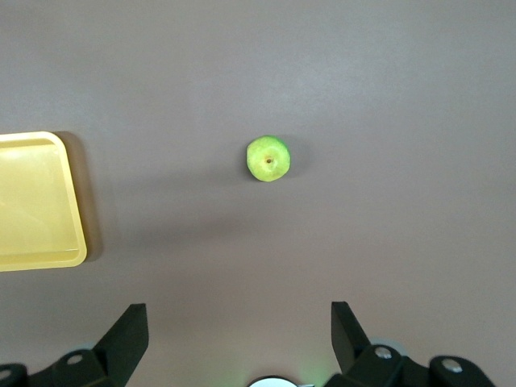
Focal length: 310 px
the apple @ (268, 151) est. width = 7 centimeters.
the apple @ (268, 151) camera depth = 51 centimeters.
